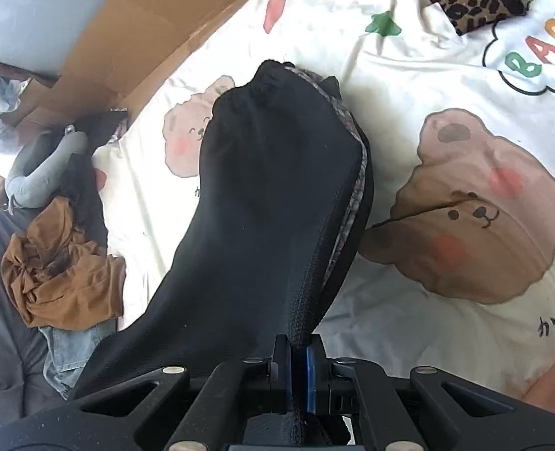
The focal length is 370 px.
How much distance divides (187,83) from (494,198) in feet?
1.99

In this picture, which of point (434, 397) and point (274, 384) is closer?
point (434, 397)

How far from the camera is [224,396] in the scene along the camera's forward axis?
0.241 ft

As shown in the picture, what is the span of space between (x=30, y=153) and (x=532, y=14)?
3.856ft

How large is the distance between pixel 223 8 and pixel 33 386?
100.8 cm

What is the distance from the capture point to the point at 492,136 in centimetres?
32.0

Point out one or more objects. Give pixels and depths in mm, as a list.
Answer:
- bedspread [477,70]: 331 mm
- brown garment [60,273]: 764 mm

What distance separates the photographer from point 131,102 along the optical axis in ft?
3.00

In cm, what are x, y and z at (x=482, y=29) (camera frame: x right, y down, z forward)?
(22.6, -22.9, 32.9)

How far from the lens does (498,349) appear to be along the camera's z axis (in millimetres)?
289

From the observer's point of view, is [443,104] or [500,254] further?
[443,104]

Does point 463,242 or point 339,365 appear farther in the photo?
point 463,242

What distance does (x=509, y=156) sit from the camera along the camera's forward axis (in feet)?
1.00

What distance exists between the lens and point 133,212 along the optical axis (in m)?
0.73

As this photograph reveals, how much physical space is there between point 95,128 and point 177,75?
1.120ft

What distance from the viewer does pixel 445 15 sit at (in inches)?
14.38

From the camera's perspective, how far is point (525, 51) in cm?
30.4

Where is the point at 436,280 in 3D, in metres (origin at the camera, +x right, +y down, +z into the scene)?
(0.157, 0.053, 0.340)
